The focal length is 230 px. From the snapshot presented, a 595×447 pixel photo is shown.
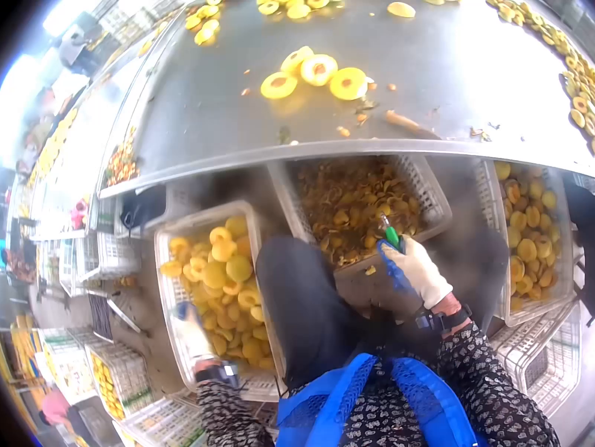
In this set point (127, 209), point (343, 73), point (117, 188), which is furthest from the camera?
point (127, 209)

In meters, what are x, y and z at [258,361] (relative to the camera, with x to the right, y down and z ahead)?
(-0.137, 0.447, 0.643)

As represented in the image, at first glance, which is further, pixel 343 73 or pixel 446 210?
pixel 446 210

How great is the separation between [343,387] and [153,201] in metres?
0.86

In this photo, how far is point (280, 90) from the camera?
40.4 cm

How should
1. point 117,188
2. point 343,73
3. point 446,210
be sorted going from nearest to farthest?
1. point 343,73
2. point 446,210
3. point 117,188

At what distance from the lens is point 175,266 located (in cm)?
61.2

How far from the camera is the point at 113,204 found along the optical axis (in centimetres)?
84.2

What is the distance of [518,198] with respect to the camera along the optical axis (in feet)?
1.54

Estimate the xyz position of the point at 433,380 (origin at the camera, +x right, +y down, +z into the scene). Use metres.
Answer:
(0.142, 0.170, 0.170)

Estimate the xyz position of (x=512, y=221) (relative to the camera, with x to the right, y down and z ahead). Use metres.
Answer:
(0.665, -0.013, 0.472)

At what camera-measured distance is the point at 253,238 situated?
528mm

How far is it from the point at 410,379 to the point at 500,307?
448mm

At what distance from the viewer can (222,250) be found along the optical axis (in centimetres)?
53.9

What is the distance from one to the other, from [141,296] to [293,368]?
3.540ft

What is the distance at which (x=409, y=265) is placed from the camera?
1.026ft

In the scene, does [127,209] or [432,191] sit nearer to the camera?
[432,191]

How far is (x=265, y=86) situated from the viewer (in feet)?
1.34

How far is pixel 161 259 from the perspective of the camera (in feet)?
2.04

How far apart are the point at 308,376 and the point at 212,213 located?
0.47m

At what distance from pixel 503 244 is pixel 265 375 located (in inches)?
28.04

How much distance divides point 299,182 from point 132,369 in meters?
1.27

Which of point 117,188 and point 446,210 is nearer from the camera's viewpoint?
point 446,210
